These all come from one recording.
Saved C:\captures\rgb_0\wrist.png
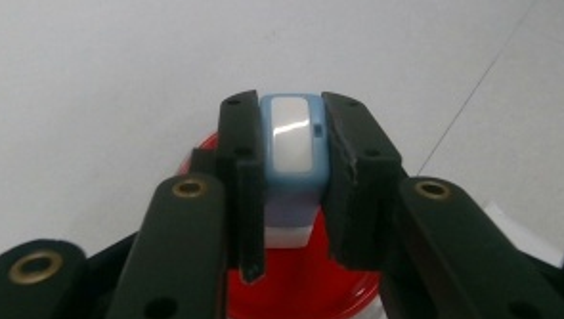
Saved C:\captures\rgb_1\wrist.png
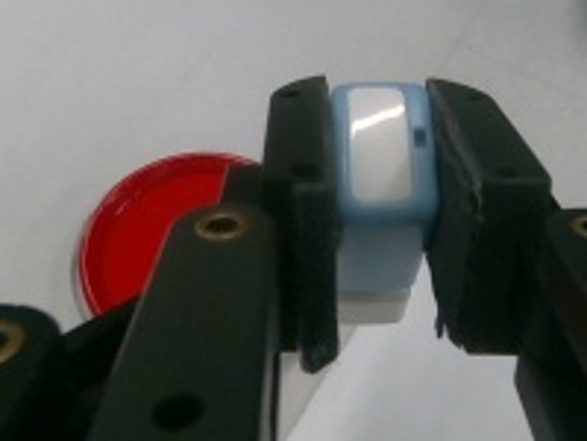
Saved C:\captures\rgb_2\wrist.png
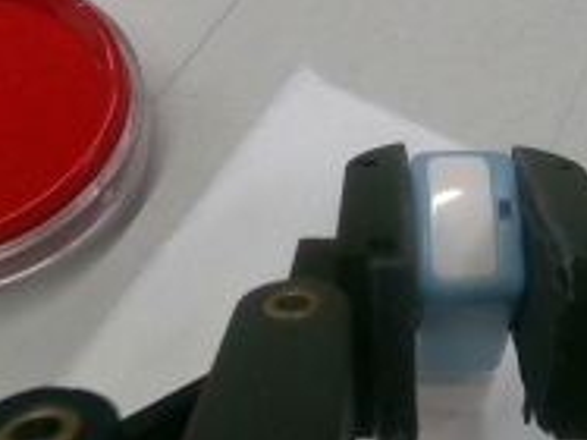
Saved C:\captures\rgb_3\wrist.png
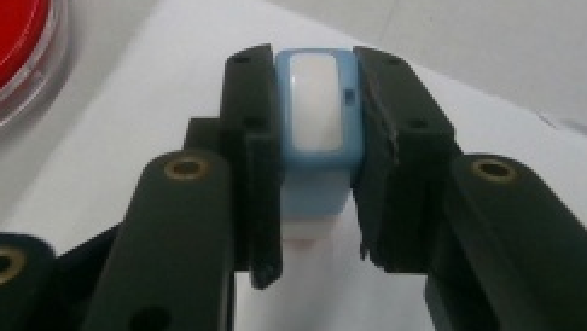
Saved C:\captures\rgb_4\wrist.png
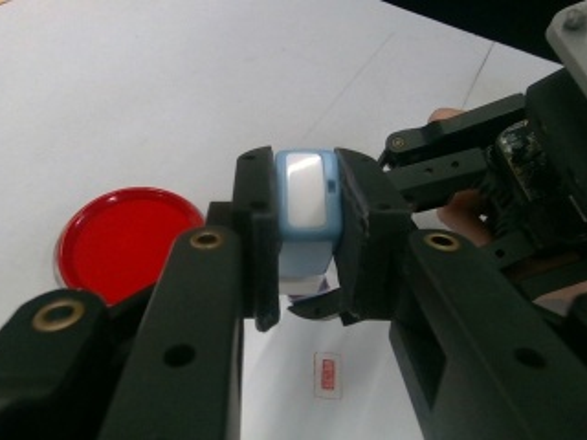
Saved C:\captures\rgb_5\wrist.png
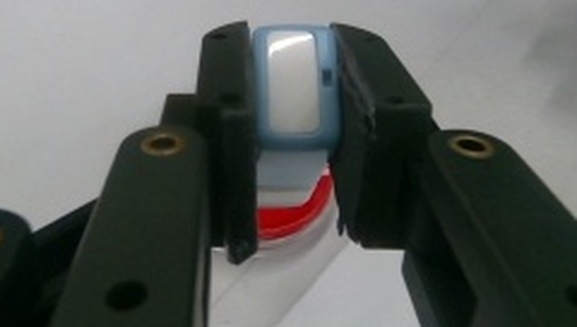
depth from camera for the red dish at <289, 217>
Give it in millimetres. approx. 219 mm
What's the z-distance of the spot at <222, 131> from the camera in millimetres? approx. 84 mm
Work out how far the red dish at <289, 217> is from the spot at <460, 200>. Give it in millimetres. approx. 151 mm
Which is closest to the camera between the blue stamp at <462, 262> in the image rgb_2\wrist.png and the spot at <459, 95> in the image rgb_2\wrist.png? the blue stamp at <462, 262> in the image rgb_2\wrist.png
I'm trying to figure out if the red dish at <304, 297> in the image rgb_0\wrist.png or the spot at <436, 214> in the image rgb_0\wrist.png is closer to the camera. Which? the spot at <436, 214> in the image rgb_0\wrist.png
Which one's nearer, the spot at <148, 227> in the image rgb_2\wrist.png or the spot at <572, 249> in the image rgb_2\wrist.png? the spot at <572, 249> in the image rgb_2\wrist.png
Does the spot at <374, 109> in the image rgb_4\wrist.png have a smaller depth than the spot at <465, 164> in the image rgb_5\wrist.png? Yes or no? no
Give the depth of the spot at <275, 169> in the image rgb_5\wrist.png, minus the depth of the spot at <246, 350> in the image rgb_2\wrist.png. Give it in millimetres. 36 mm
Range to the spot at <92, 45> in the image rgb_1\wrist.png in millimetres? approx. 267 mm
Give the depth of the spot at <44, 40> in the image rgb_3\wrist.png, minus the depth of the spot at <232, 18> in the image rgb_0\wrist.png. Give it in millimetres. -54 mm
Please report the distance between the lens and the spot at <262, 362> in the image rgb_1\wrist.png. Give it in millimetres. approx. 60 mm
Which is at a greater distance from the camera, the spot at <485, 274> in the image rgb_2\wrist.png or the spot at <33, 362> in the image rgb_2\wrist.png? the spot at <33, 362> in the image rgb_2\wrist.png
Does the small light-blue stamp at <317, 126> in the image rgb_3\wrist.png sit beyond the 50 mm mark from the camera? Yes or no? yes
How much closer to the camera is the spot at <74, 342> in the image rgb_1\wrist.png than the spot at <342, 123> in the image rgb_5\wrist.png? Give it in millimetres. 25 mm
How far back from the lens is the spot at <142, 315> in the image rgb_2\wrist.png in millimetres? approx. 147 mm
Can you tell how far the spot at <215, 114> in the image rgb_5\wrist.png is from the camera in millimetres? approx. 85 mm
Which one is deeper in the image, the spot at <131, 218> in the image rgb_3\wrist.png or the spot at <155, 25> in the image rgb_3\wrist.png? the spot at <155, 25> in the image rgb_3\wrist.png
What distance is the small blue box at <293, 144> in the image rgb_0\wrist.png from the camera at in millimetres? approx. 101 mm
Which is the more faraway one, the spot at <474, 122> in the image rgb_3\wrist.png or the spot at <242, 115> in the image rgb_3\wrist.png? the spot at <474, 122> in the image rgb_3\wrist.png
